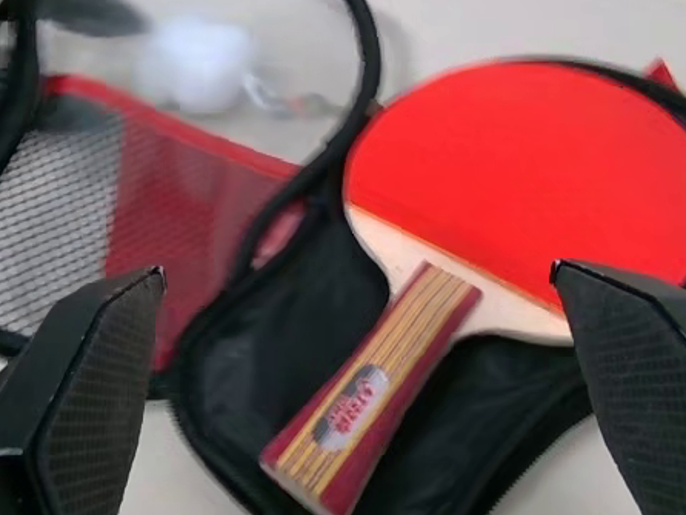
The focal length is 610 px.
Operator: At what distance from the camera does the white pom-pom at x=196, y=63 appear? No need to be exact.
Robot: The white pom-pom at x=196, y=63 sits about 30 cm away.
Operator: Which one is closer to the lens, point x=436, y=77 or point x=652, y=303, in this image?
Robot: Should be point x=652, y=303.
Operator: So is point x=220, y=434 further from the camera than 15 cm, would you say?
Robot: yes
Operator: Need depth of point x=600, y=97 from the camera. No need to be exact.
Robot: Maybe 31 cm.
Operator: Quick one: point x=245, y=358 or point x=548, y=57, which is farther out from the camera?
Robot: Looks like point x=548, y=57.
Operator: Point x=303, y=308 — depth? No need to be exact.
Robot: Looks like 23 cm.
